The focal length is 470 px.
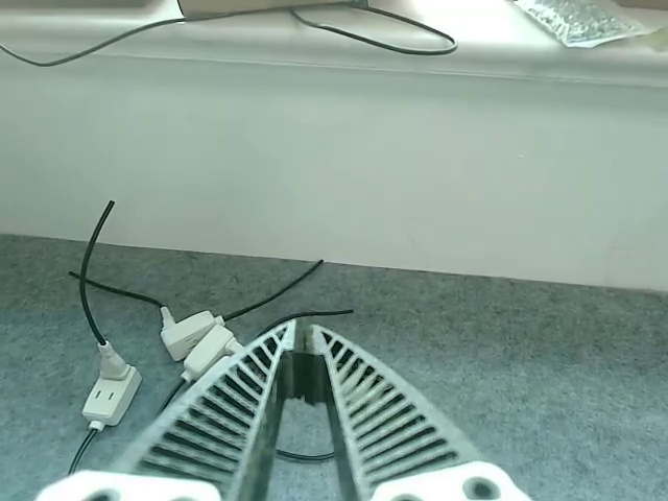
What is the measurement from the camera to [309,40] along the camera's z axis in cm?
32.2

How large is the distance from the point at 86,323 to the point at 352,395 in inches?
18.27

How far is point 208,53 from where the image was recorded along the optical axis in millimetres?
343

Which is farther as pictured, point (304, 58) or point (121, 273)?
point (121, 273)

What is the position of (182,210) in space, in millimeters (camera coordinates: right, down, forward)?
(-175, -44, 503)

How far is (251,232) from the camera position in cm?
51.2

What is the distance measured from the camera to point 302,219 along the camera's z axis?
0.49 metres

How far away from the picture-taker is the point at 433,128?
0.40 m

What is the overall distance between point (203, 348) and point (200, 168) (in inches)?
6.76

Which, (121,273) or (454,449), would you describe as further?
(121,273)

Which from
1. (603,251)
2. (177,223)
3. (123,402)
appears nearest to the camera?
(123,402)

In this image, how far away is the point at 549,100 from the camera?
365mm

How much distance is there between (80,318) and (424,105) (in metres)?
0.40

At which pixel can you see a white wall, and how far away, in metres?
(418, 157), 0.417 metres

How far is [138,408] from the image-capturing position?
416mm

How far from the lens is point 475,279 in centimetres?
51.0

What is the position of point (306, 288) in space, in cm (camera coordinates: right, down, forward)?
(-4.2, 4.0, 50.4)

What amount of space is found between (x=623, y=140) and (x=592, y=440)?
248 millimetres
